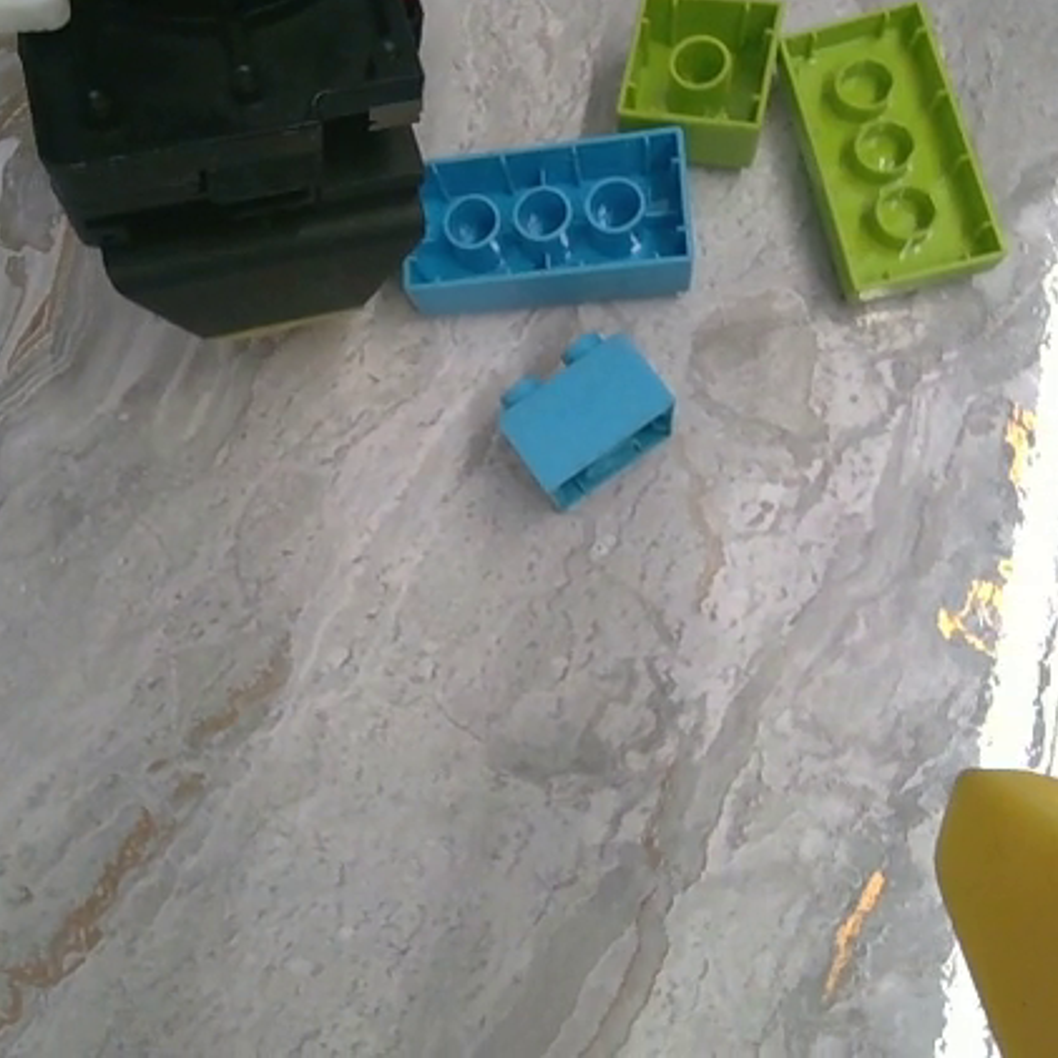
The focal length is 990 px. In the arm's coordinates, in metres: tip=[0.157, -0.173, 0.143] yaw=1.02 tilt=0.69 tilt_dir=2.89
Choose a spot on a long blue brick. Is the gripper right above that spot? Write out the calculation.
Long blue brick: pixel (551, 229)
Spot straight below the gripper: (591, 734)
Error right in the image ≈ -0.003 m
Error up in the image ≈ 0.113 m
Image right, in the arm's axes = (cos(yaw), sin(yaw)) = (cos(1.02), sin(1.02)) = (0.523, 0.852)
Image up, in the arm's axes = (-sin(yaw), cos(yaw)) = (-0.852, 0.523)
Move = error right × image right + error up × image up = -0.003 × (0.523, 0.852) + 0.113 × (-0.852, 0.523) = (-0.098, 0.057) m
New position = tip + move = (0.157, -0.173) + (-0.098, 0.057) = (0.059, -0.116) m
Length of the move = √((-0.098)² + 0.057²) = 0.113 m
Lined up (within 0.02 m)? 0.113 ≥ 0.02, so no
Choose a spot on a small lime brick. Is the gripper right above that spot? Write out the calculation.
Small lime brick: pixel (702, 76)
Spot straight below the gripper: (591, 734)
Error right in the image ≈ 0.032 m
Error up in the image ≈ 0.148 m
Image right, in the arm's axes = (cos(yaw), sin(yaw)) = (cos(1.02), sin(1.02)) = (0.523, 0.852)
Image up, in the arm's axes = (-sin(yaw), cos(yaw)) = (-0.852, 0.523)
Move = error right × image right + error up × image up = 0.032 × (0.523, 0.852) + 0.148 × (-0.852, 0.523) = (-0.109, 0.105) m
New position = tip + move = (0.157, -0.173) + (-0.109, 0.105) = (0.048, -0.068) m
Length of the move = √((-0.109)² + 0.105²) = 0.151 m
Lined up (within 0.02 m)? 0.151 ≥ 0.02, so no
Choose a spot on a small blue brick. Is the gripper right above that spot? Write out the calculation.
Small blue brick: pixel (589, 418)
Spot straight below the gripper: (591, 734)
Error right in the image ≈ 0.006 m
Error up in the image ≈ 0.063 m
Image right, in the arm's axes = (cos(yaw), sin(yaw)) = (cos(1.02), sin(1.02)) = (0.523, 0.852)
Image up, in the arm's axes = (-sin(yaw), cos(yaw)) = (-0.852, 0.523)
Move = error right × image right + error up × image up = 0.006 × (0.523, 0.852) + 0.063 × (-0.852, 0.523) = (-0.051, 0.038) m
New position = tip + move = (0.157, -0.173) + (-0.051, 0.038) = (0.106, -0.135) m
Length of the move = √((-0.051)² + 0.038²) = 0.064 m
Lined up (within 0.02 m)? 0.064 ≥ 0.02, so no
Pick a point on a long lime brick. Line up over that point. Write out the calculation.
Long lime brick: pixel (885, 152)
Spot straight below the gripper: (591, 734)
Error right in the image ≈ 0.072 m
Error up in the image ≈ 0.127 m
Image right, in the arm's axes = (cos(yaw), sin(yaw)) = (cos(1.02), sin(1.02)) = (0.523, 0.852)
Image up, in the arm's axes = (-sin(yaw), cos(yaw)) = (-0.852, 0.523)
Move = error right × image right + error up × image up = 0.072 × (0.523, 0.852) + 0.127 × (-0.852, 0.523) = (-0.071, 0.128) m
New position = tip + move = (0.157, -0.173) + (-0.071, 0.128) = (0.086, -0.045) m
Length of the move = √((-0.071)² + 0.128²) = 0.146 m
Lined up to begin with (within 0.02 m)? 0.146 ≥ 0.02, so no
